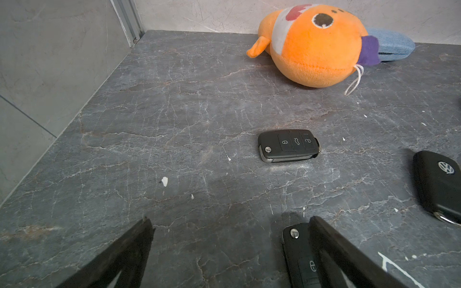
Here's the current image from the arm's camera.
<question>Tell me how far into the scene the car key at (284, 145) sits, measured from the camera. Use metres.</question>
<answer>Around 0.173 metres.</answer>
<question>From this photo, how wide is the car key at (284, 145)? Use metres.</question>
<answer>Best guess: 0.033 metres.</answer>
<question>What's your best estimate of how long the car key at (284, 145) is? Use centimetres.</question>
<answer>6.8 centimetres.</answer>
